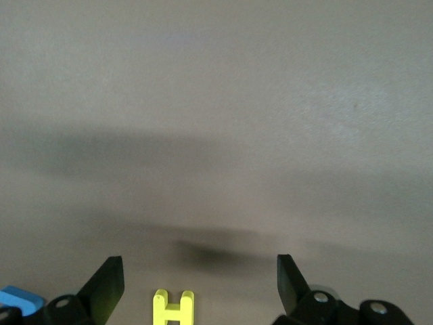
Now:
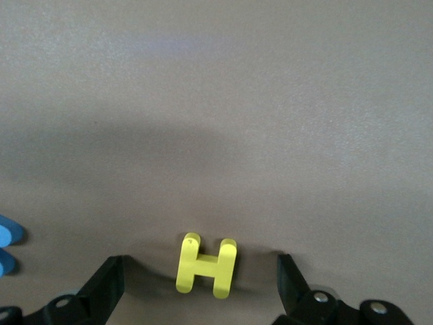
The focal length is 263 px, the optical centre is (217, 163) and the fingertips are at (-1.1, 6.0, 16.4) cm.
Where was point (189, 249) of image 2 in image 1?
[158, 303]
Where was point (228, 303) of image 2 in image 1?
out of view
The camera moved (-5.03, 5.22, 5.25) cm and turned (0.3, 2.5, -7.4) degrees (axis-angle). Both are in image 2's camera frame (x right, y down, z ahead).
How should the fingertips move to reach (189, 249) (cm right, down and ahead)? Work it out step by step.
In image 1: (158, 303)
Lens distortion: small
With the camera's turn undone = (158, 303) rotated by (-0.3, -2.5, 7.4) degrees = (128, 297)
Disparity in x = 128 - 189 = -61 px
Pixels from centre = 128 - 217 = -89 px
Depth = (focal length · move right - pixels from centre · move ahead) / disparity = (263 · (-5.03) - (-89) · 5.25) / (-61) = (-1322.89 - (-467.25)) / (-61) = -855.64 / (-61) = 14.0 cm
Right of the camera = (x - centre x) · depth / focal length = (189 - 217) · 14.0 / 263 = -1.5 cm
Down from the camera = (y - centre y) · depth / focal length = (249 - 163) · 14.0 / 263 = 4.6 cm
Offset = (right, down, depth) - fingertips = (-1.5, 4.6, 14.0) - (-1.1, 6.0, 16.4) = (-0.4, -1.4, -2.4) cm
Between the fingers? maybe
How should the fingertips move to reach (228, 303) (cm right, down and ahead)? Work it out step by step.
In image 1: out of view, so can't triangulate
Depth by eye ≈ 14.9 cm
Right of the camera = (x - centre x) · depth / focal length = (228 - 217) · 14.9 / 263 = 0.6 cm
Down from the camera = (y - centre y) · depth / focal length = (303 - 163) · 14.9 / 263 = 7.9 cm
Offset = (right, down, depth) - fingertips = (0.6, 7.9, 14.9) - (-1.1, 6.0, 16.4) = (1.7, 1.9, -1.5) cm
Between the fingers? no
